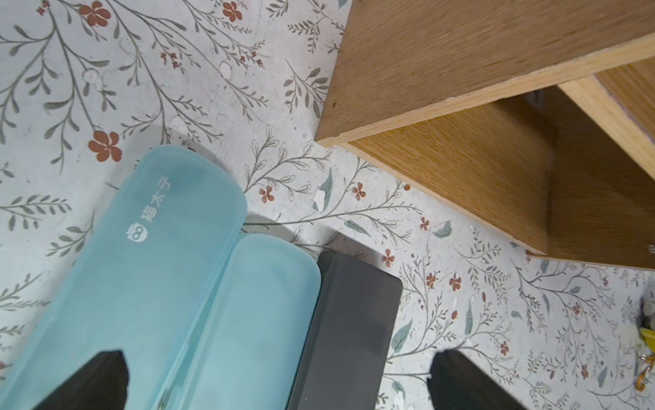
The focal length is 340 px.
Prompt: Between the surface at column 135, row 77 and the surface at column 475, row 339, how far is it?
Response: 14.9 inches

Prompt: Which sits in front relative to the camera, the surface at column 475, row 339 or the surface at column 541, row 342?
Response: the surface at column 475, row 339

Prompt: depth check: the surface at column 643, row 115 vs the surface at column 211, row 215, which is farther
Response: the surface at column 211, row 215

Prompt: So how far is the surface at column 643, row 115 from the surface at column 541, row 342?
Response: 13.9 inches

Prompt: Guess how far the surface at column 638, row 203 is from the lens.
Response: 14.7 inches

